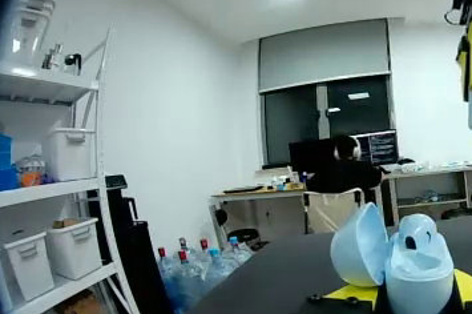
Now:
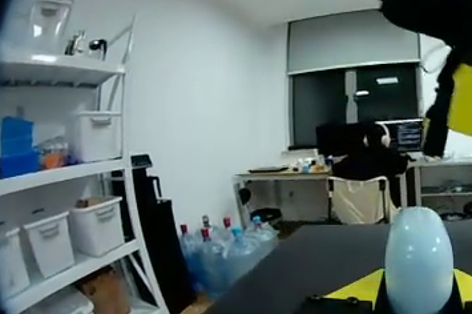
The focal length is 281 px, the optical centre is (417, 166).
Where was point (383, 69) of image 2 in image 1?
[354, 84]
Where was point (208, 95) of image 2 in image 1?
[180, 114]
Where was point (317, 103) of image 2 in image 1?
[289, 120]
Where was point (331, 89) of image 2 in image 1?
[303, 106]
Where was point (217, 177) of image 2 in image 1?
[192, 200]
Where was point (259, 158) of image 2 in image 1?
[233, 179]
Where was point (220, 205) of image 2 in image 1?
[196, 227]
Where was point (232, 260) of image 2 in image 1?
[210, 282]
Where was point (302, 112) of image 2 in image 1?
[275, 130]
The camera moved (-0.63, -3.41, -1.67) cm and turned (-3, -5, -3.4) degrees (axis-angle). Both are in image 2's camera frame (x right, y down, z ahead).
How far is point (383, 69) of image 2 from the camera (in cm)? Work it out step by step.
Same point in image 1: (354, 84)
Lens distortion: too large to triangulate
Estimated depth: about 297.6 cm
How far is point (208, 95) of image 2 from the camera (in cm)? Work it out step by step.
Same point in image 1: (180, 114)
Lens distortion: too large to triangulate
Estimated depth: about 189.7 cm
